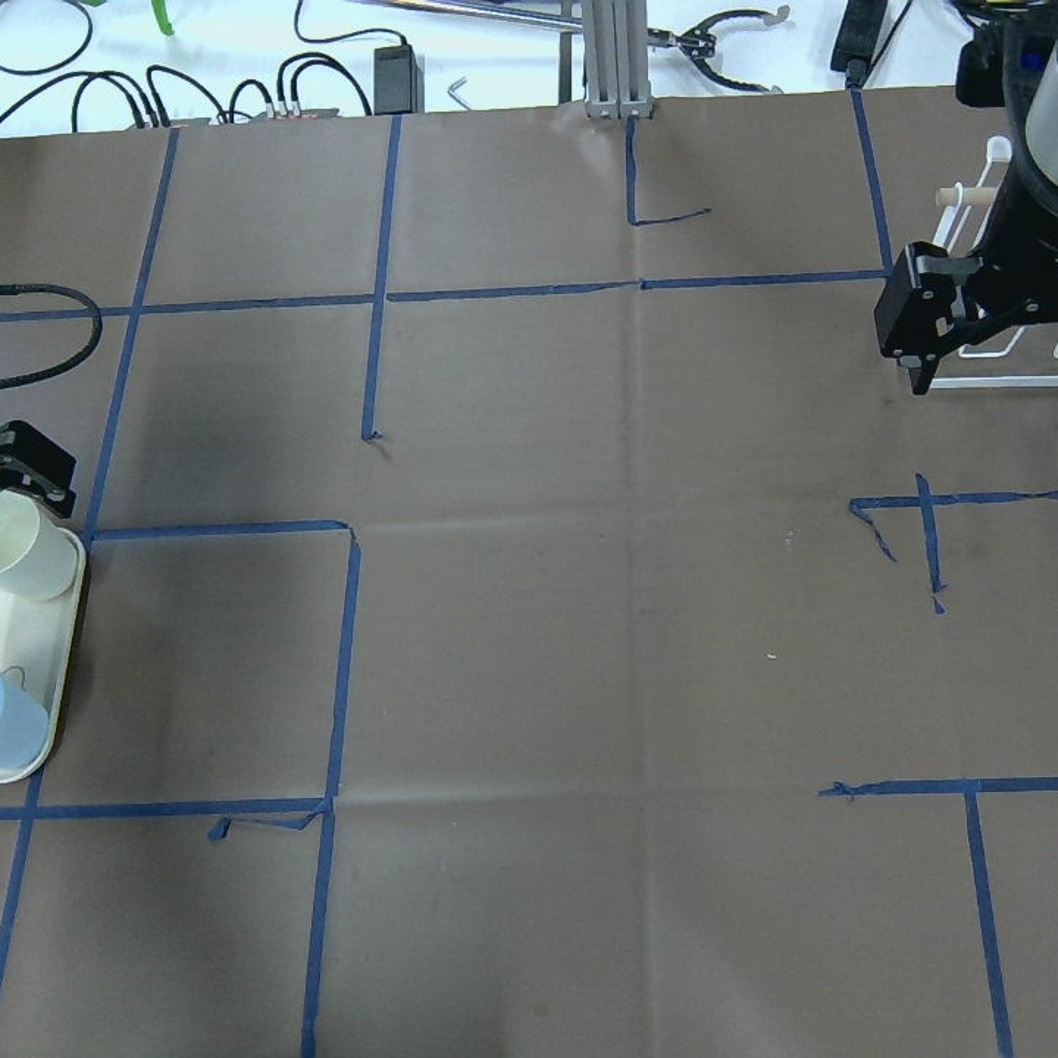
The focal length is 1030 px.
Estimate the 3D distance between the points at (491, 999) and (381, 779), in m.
0.182
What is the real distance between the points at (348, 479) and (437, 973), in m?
0.416
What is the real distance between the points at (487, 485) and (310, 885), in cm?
35.3
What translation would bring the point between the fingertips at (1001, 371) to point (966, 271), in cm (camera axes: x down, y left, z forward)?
-3.3, 5.0, -9.0
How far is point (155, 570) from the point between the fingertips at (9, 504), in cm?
14.4
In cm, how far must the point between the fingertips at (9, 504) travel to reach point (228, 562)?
17.7
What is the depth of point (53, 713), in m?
0.824
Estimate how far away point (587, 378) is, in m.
0.944
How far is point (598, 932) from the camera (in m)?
0.747
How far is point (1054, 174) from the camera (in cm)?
39.7
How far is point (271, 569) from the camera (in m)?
0.883
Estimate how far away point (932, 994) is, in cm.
71.9
